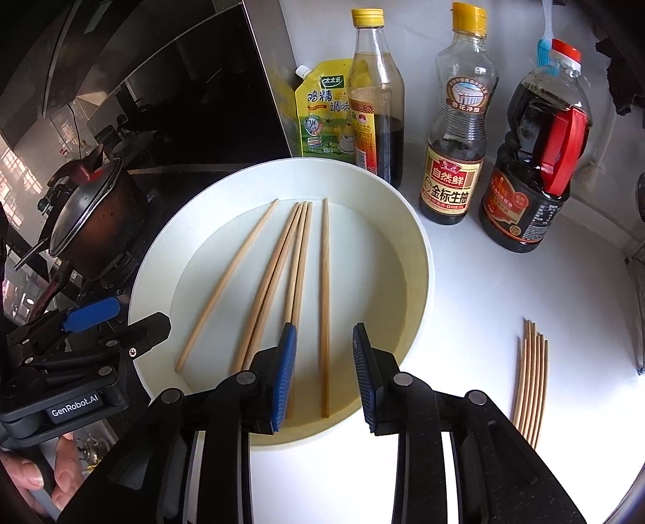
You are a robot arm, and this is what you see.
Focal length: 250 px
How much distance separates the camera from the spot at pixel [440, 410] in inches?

2.6 inches

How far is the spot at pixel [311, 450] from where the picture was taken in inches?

7.2 inches

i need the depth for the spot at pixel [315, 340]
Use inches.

8.3 inches

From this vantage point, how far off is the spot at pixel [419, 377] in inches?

8.0 inches

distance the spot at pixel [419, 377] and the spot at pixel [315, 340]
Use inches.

4.1 inches

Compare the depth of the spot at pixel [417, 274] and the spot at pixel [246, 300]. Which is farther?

the spot at pixel [246, 300]

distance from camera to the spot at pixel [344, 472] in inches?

6.6 inches

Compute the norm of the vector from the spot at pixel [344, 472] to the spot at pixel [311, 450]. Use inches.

1.4 inches

